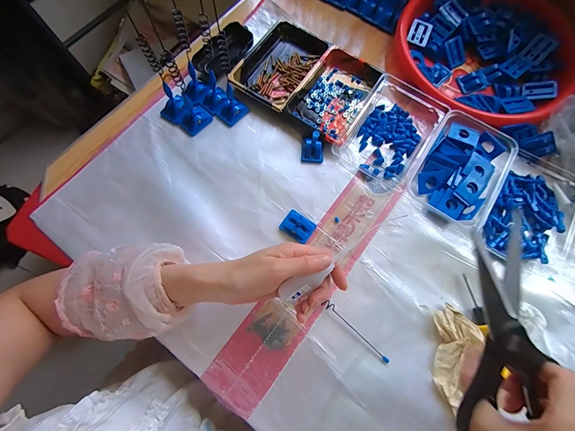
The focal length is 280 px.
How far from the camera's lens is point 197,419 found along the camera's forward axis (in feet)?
1.193

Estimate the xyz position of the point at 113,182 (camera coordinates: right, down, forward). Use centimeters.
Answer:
(-25.3, -4.9, 41.2)

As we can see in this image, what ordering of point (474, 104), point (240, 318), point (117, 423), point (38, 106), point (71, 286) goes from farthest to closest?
point (38, 106)
point (474, 104)
point (240, 318)
point (71, 286)
point (117, 423)

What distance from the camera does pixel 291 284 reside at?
0.978 ft

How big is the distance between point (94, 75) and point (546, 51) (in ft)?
4.231

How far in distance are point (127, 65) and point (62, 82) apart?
1.240ft

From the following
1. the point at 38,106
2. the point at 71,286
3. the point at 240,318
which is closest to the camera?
the point at 71,286

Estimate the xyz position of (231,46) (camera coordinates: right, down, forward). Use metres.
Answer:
(-0.096, -0.292, 0.487)

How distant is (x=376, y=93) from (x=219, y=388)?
47.7 cm

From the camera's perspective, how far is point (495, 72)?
1.563 ft

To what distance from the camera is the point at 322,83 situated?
1.559 feet

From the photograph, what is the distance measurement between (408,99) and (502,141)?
0.516 ft

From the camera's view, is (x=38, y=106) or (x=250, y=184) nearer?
(x=250, y=184)

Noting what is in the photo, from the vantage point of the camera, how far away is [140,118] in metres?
0.452

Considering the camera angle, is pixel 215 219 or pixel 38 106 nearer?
pixel 215 219

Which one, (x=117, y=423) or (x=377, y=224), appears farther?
(x=377, y=224)

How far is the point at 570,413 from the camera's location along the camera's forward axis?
0.666 ft

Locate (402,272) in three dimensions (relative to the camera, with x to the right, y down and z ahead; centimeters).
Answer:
(16.1, 7.9, 38.8)

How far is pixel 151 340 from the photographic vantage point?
0.541 meters

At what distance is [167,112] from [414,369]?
0.508 m

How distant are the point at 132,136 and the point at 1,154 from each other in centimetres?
138.3

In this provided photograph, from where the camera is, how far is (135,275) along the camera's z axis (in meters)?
0.282

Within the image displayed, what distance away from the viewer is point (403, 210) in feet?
1.366
